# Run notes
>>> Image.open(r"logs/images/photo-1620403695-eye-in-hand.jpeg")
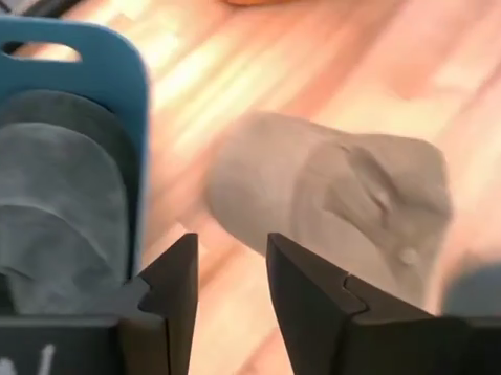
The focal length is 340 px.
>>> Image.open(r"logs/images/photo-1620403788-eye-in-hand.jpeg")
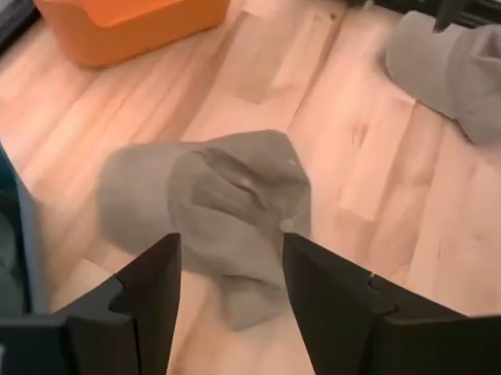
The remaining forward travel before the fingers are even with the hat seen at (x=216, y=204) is 0.215 meters.
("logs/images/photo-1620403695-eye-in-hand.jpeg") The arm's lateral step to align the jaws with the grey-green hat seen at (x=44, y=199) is 0.124 meters to the left.
